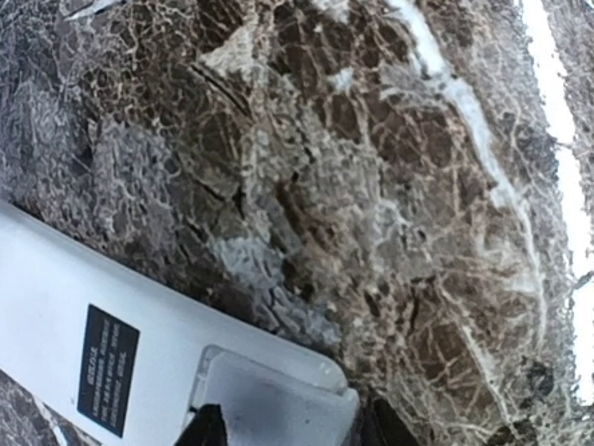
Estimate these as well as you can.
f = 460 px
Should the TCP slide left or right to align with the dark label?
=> left
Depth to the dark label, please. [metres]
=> 0.107 m
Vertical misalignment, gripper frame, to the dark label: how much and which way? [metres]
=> 0.006 m up
